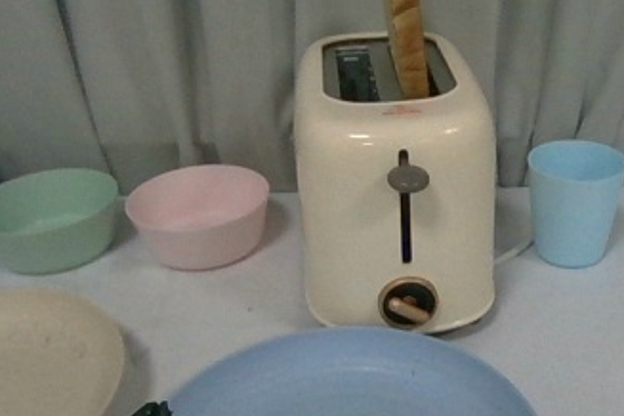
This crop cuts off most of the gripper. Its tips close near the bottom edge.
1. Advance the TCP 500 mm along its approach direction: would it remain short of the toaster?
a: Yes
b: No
b: No
